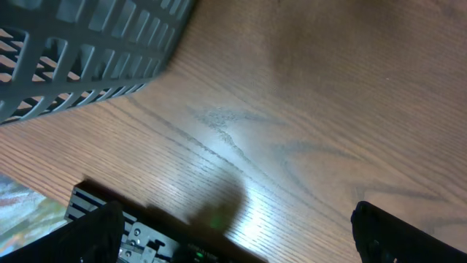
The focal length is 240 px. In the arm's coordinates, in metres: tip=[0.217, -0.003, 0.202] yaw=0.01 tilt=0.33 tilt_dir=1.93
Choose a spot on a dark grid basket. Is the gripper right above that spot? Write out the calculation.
Dark grid basket: at (86, 48)
Where the gripper would land: (253, 132)
Gap right in the image ~ -0.105 m
Gap up in the image ~ 0.078 m
Image right, in the arm's axes = (cos(yaw), sin(yaw)) = (cos(0.01), sin(0.01)) = (1.000, 0.010)
Image up, in the arm's axes = (-sin(yaw), cos(yaw)) = (-0.010, 1.000)
Move = gap right * image right + gap up * image up = -0.105 * (1.000, 0.010) + 0.078 * (-0.010, 1.000) = (-0.106, 0.077) m
New position = tip + move = (0.217, -0.003) + (-0.106, 0.077) = (0.111, 0.074) m
Length of the move = sqrt((-0.106)**2 + 0.077**2) = 0.131 m
Lined up (within 0.02 m)? 0.131 >= 0.02, so no
